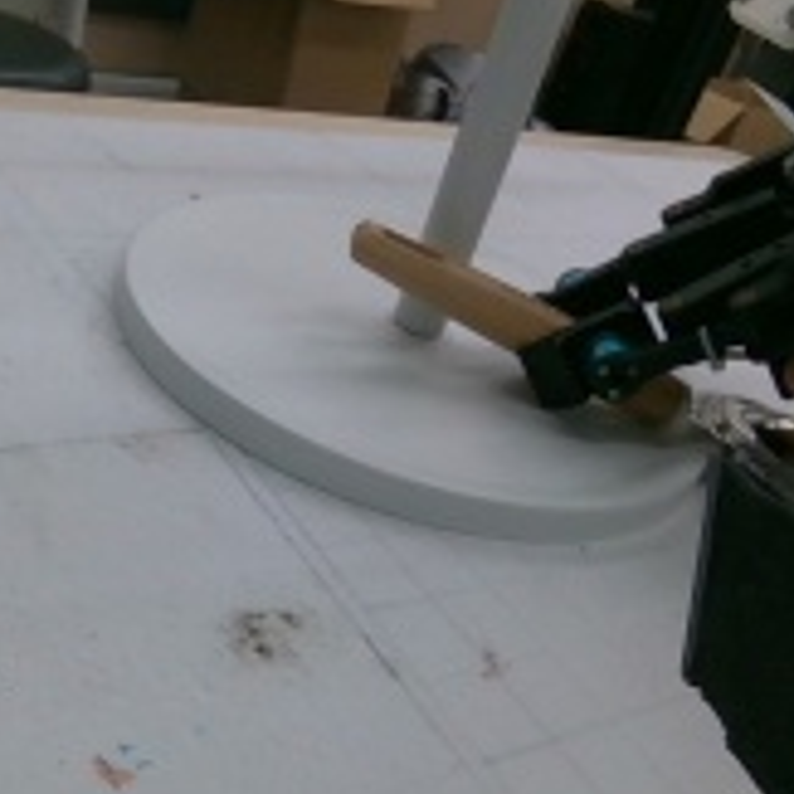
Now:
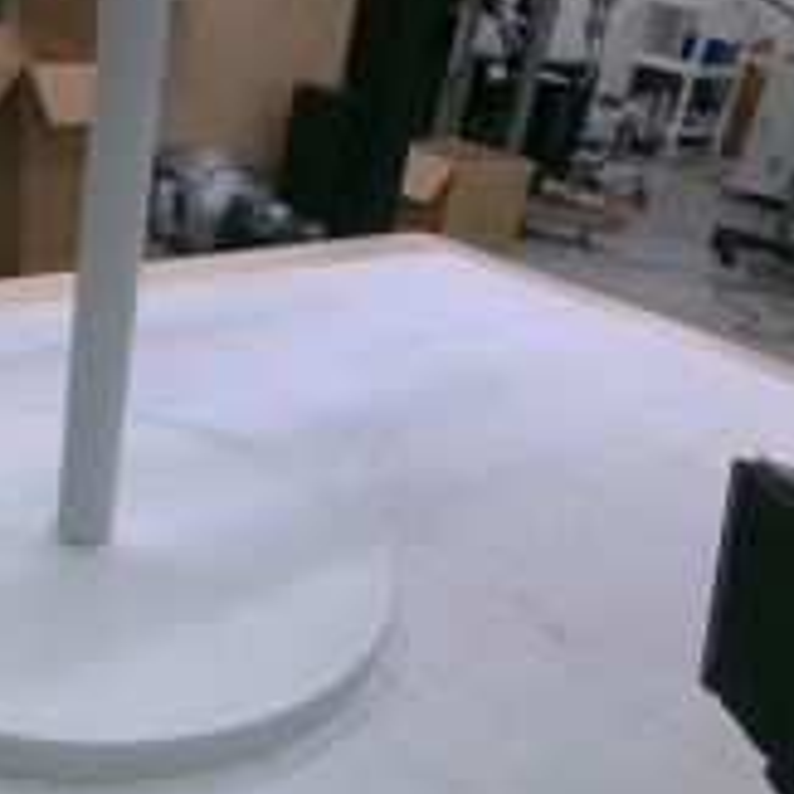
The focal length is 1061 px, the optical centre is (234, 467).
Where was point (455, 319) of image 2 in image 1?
hidden
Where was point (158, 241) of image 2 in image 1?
hidden
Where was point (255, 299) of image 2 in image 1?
[566, 172]
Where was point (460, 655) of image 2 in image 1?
hidden
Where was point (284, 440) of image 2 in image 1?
hidden
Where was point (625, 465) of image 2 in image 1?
out of view
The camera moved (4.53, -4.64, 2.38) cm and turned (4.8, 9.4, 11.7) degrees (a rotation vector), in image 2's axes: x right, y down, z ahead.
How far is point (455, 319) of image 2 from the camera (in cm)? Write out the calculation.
Match in image 1: hidden, so can't triangulate
Estimated depth ≈ 65.8 cm
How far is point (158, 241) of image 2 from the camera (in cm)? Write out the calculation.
Match in image 1: hidden, so can't triangulate
Estimated depth ≈ 274.0 cm
